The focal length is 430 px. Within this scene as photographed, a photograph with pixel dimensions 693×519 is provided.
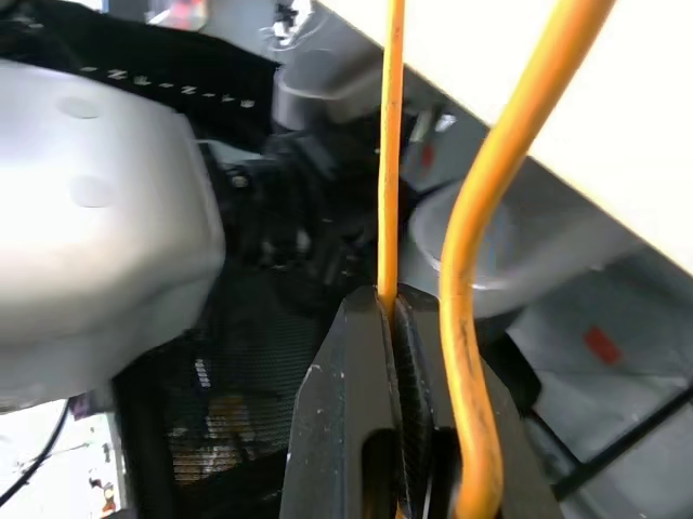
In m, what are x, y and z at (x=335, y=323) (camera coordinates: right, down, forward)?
(-0.001, 0.012, 0.077)

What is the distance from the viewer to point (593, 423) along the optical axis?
85.5 cm

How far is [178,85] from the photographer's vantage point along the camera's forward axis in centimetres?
69.9

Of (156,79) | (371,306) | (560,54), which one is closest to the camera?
(560,54)

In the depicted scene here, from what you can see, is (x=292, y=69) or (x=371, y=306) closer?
(x=371, y=306)

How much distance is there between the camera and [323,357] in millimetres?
71

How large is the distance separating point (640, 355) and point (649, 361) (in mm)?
17

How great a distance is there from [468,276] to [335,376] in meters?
0.025

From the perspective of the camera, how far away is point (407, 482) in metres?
0.065

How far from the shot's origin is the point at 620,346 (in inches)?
32.14

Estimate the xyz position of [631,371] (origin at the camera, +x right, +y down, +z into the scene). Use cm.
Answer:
(55.2, 21.3, 80.6)

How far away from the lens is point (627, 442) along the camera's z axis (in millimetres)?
633

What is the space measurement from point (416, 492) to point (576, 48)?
62mm

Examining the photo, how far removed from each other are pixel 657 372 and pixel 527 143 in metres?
0.946

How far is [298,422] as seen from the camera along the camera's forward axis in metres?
0.063

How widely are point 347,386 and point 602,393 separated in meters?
0.963

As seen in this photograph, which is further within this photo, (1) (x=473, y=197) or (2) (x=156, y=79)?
(2) (x=156, y=79)

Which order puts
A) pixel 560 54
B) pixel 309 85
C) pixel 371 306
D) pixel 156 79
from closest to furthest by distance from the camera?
pixel 560 54
pixel 371 306
pixel 309 85
pixel 156 79

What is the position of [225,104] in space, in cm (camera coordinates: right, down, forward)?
(-21.1, -28.4, 77.5)

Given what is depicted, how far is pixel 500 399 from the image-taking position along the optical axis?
2.46 inches

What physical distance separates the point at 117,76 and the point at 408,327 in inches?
27.95

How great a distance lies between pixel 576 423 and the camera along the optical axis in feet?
2.884

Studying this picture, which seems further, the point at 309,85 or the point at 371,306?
the point at 309,85
